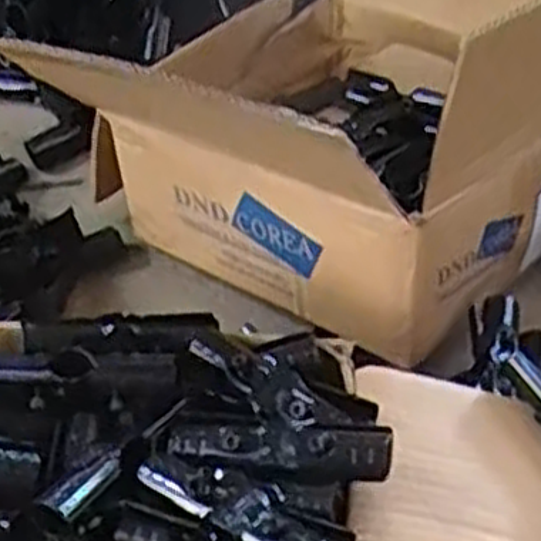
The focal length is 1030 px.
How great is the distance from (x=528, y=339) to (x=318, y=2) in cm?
41.7

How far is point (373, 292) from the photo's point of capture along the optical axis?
2.536ft

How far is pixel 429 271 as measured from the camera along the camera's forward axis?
29.60 inches

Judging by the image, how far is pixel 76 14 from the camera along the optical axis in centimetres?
108.7

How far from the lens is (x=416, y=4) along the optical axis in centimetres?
101.9

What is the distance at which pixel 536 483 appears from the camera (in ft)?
2.102

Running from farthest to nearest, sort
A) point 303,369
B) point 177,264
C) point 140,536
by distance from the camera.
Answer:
point 177,264 → point 303,369 → point 140,536

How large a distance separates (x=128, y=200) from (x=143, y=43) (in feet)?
0.737

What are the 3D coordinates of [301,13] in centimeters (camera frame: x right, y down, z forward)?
(3.0, -24.7, 101.5)

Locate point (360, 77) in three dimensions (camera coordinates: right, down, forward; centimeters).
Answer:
(9.3, -19.7, 107.1)

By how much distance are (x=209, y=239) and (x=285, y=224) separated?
0.106 meters

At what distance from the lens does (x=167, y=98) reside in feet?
2.456

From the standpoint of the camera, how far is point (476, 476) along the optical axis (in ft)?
2.109

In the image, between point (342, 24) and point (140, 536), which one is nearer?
point (140, 536)

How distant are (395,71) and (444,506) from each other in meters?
0.541

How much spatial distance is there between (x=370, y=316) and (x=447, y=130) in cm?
17.3

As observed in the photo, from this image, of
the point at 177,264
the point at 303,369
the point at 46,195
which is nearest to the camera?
the point at 303,369

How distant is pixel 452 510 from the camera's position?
0.623 metres

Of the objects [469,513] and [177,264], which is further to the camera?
[177,264]

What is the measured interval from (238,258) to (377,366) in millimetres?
215

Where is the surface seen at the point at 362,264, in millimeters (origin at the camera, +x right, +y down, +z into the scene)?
(68, -5, 765)

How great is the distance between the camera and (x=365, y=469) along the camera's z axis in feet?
1.942

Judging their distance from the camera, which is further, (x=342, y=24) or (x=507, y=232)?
(x=342, y=24)
